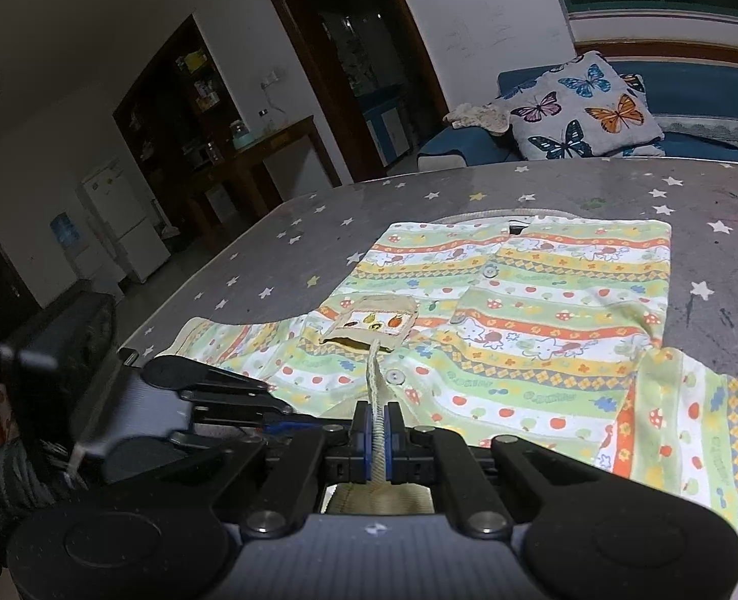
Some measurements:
Is the point at (93, 403) located more distant from the camera compared to the coarser beige woven pocket at (371, 327)?
No
is the shirt at (538, 324) closer than 20 in to the camera
Yes
I'm trying to tell which is farther from the camera, the table at (295, 253) or the butterfly pillow at (587, 108).
butterfly pillow
Could you work out the distance between the coarser beige woven pocket at (371, 327) and the butterfly pillow at (587, 108) in inches? Digits only.
54.8
I need to know: is the point at (345, 107) nearer the camera than the point at (153, 145) is?
Yes
is the point at (587, 555) behind the point at (292, 90) depth-wise
No
The point at (261, 445) or the point at (177, 179), which one's closer?
point at (261, 445)
